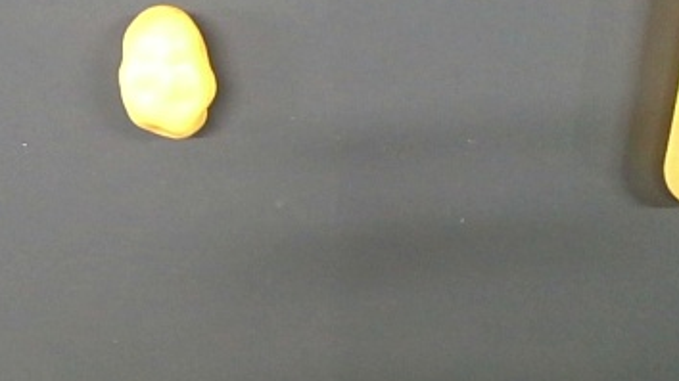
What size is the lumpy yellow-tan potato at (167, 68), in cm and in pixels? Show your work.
True span: about 9.1 cm
Edge pixels: (167, 6), (167, 136)
Span in pixels = 136 - 6 = 130 px
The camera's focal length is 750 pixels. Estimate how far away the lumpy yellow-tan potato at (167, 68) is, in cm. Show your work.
Depth = focal length * true span / span in pixels = 750 * 9.1 / 130 = 52.5 cm
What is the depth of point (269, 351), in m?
0.640
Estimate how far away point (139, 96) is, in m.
0.517
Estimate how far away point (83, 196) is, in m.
0.595
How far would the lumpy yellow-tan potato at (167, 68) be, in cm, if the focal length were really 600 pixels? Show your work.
Depth = focal length * true span / span in pixels = 600 * 9.1 / 130 = 42.0 cm
